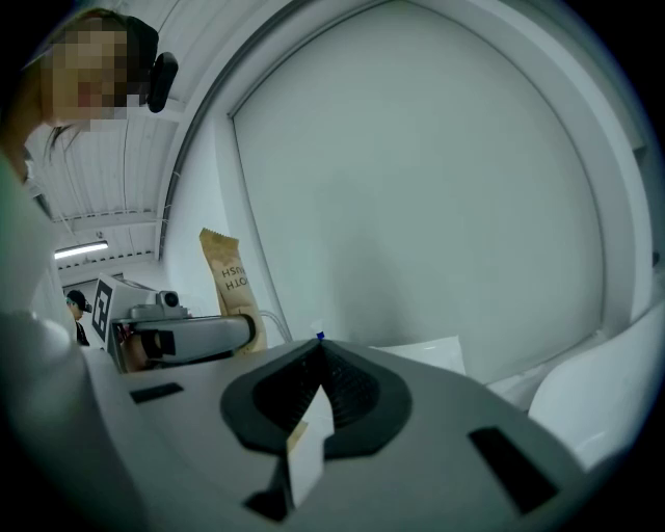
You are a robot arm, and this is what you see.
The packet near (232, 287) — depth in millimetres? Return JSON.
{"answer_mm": 113}
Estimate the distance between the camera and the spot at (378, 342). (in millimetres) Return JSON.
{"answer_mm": 554}
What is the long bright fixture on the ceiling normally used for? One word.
Lighting
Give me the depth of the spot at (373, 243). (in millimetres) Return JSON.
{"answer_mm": 524}
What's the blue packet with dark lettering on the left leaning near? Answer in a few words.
The packet is brown, not blue
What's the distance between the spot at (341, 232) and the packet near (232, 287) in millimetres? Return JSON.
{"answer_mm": 494}
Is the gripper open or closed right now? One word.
Closed
